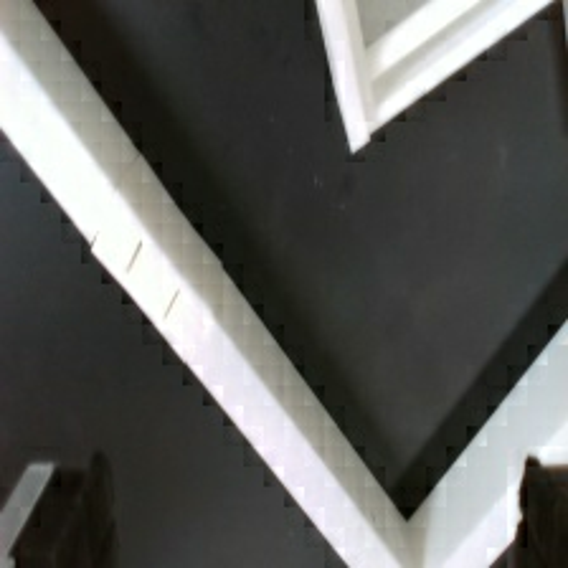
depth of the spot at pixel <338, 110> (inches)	7.4
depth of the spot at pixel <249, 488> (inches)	9.6
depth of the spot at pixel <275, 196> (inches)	7.8
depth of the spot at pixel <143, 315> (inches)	8.4
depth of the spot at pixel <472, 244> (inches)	8.1
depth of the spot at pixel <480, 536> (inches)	8.6
